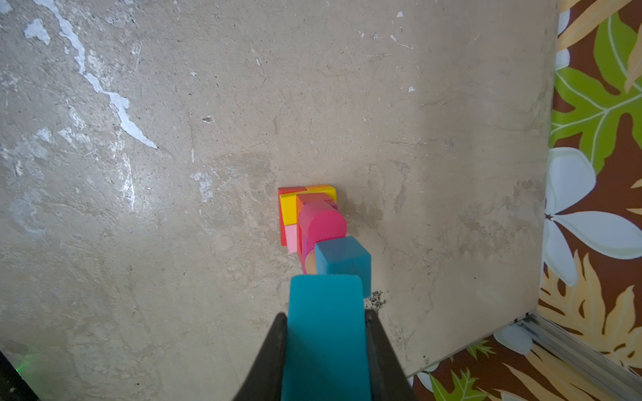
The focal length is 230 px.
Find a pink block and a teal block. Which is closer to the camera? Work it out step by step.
Pink block: at (291, 229), depth ≈ 23.2 cm
Teal block: at (326, 372), depth ≈ 7.6 cm
Depths: 7.6 < 23.2
Answer: teal block
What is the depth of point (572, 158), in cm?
34.7
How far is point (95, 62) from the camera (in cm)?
18.7
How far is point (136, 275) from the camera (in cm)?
23.3
